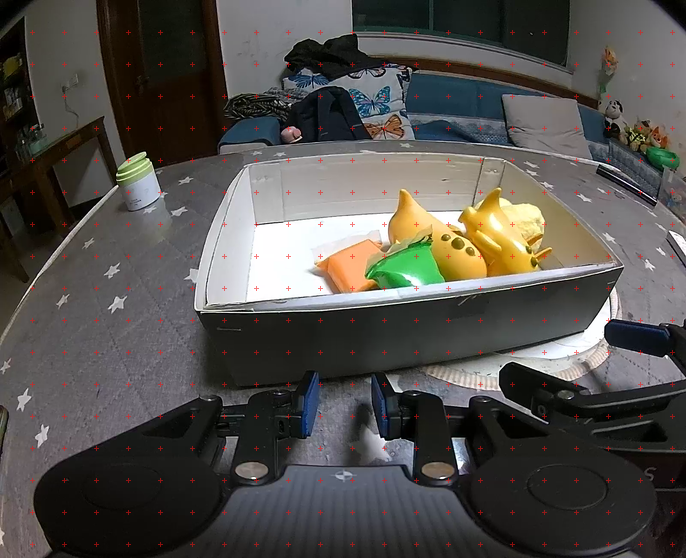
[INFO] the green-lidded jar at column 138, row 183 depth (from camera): 37.5 centimeters
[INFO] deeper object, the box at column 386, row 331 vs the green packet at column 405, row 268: The green packet
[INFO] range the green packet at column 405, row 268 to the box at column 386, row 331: 5.0 centimeters
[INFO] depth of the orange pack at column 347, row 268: 23.2 centimeters
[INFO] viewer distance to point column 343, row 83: 129.5 centimeters
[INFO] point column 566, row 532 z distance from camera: 3.4 centimeters
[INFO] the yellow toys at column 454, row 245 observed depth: 20.2 centimeters
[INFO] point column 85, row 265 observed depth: 31.0 centimeters
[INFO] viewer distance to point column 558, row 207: 23.4 centimeters
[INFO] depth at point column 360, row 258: 23.8 centimeters
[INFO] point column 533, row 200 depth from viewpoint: 26.8 centimeters
